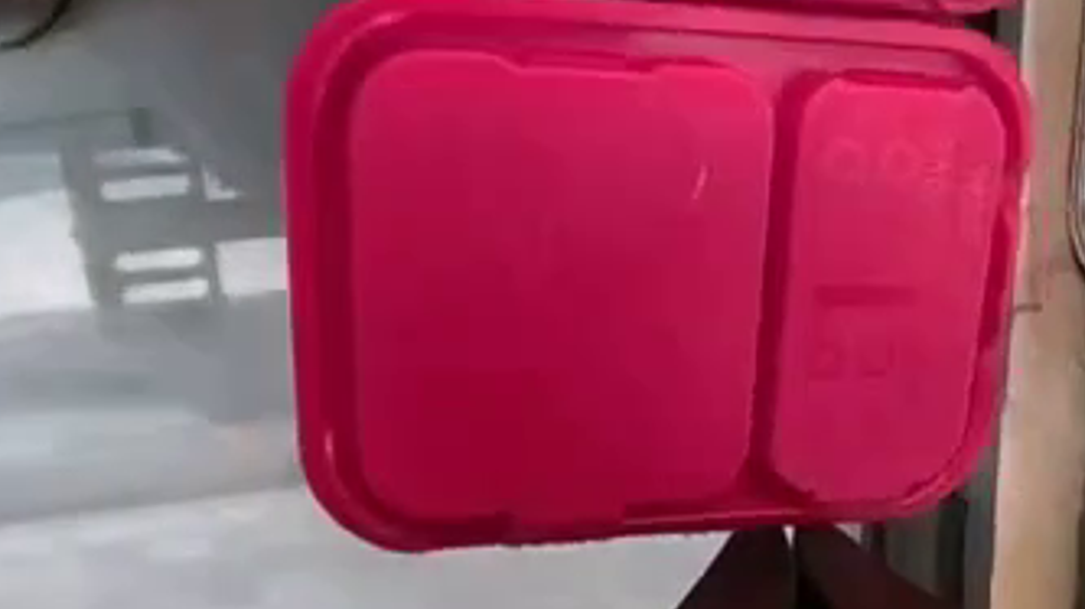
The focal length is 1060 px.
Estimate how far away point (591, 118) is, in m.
0.085
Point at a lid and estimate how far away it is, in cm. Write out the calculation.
Location: (653, 213)
Edges: (294, 267), (1008, 267)
Size in the image = 1008 - 294 = 714 px
Actual size ~ 6.4 cm
Distance = focal length * actual size / size in the image = 1060 * 6.4 / 714 = 9.5 cm
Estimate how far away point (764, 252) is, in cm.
9.3
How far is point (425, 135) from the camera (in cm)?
8.2
